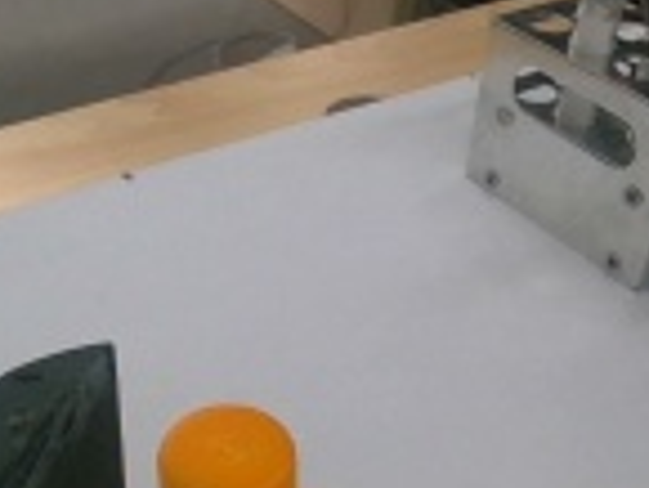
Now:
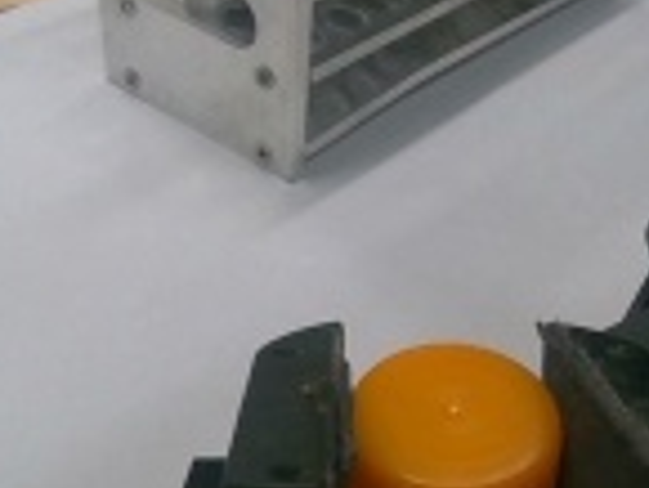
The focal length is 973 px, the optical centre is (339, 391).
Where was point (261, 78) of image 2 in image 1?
[629, 196]
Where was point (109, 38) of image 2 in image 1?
[478, 141]
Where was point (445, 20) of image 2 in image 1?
out of view
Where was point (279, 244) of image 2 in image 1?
[627, 348]
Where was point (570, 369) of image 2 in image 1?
moved
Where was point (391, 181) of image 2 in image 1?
out of view
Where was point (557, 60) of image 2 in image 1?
out of view
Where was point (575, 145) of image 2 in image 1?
out of view
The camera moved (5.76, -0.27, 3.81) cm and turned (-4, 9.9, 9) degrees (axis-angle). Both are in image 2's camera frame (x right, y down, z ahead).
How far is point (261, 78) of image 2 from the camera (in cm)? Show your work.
Match in image 1: (629, 196)
Lens distortion: small
Without the rotation = (629, 196) rotated by (4, -9.9, -9) degrees = (419, 102)
Parallax in x = 419 - 261 = 158 px
Pixels from centre = 419 - 339 = 80 px
Depth = (focal length * move right - pixels from centre * move ahead) / parallax = (973 * 5.76 - 80 * 3.81) / 158 = (5604.48 - 304.8) / 158 = 5299.68 / 158 = 33.5 cm
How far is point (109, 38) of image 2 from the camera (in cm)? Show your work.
Match in image 1: (478, 141)
Lens distortion: small
Without the rotation = (478, 141) rotated by (4, -9.9, -9) degrees = (264, 63)
Parallax in x = 264 - 109 = 155 px
Pixels from centre = 264 - 339 = -75 px
Depth = (focal length * move right - pixels from centre * move ahead) / parallax = (973 * 5.76 - (-75) * 3.81) / 155 = (5604.48 - (-285.75)) / 155 = 5890.23 / 155 = 38.0 cm
